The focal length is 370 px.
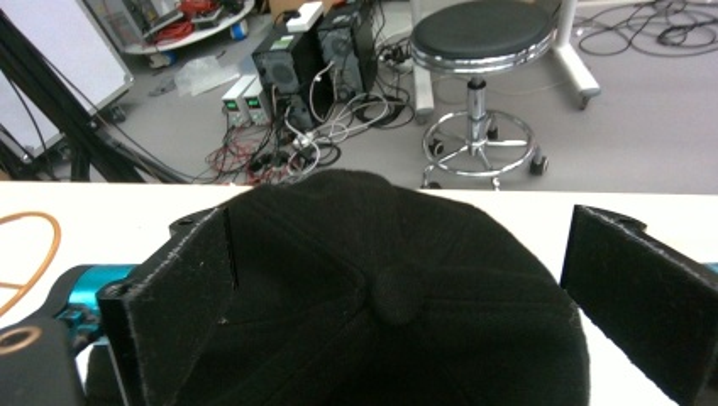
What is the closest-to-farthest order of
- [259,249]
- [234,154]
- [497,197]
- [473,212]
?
[259,249] < [473,212] < [497,197] < [234,154]

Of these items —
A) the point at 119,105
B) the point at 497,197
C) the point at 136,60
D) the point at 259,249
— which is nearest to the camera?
the point at 259,249

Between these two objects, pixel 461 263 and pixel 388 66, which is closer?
pixel 461 263

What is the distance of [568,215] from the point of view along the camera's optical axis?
0.854 ft

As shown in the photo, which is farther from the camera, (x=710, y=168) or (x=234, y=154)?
(x=234, y=154)

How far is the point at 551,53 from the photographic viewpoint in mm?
1623

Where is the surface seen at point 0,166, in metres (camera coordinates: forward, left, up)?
(1.554, 1.521, 0.153)

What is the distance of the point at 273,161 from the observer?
4.762 feet

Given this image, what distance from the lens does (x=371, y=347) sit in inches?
4.79

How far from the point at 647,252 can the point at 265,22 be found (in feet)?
10.045

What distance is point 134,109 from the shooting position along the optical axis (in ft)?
6.948

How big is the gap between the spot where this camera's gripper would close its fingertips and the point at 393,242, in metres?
0.036

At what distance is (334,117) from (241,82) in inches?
19.58

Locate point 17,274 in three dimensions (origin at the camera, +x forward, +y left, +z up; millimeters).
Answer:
(324, 302, -64)

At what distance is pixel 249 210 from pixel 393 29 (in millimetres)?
2196

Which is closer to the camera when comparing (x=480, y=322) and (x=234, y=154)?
(x=480, y=322)

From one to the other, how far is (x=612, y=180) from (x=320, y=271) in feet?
4.019

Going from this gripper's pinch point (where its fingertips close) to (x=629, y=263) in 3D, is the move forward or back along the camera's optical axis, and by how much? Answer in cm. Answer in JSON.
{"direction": "back", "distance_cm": 3.5}

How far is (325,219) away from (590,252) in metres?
0.094

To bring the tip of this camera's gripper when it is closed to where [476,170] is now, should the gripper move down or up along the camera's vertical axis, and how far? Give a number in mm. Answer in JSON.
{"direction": "up", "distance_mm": 111}

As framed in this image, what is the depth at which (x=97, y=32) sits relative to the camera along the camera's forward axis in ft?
6.024

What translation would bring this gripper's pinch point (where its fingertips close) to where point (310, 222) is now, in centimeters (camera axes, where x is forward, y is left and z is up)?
(3.9, 2.9, -0.2)

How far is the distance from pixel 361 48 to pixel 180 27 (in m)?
1.584

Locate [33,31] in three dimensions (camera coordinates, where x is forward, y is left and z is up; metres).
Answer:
(1.593, 1.417, 0.746)

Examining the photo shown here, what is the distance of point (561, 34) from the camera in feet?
4.969

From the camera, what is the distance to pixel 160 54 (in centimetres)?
244.7

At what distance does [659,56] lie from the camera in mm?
1463
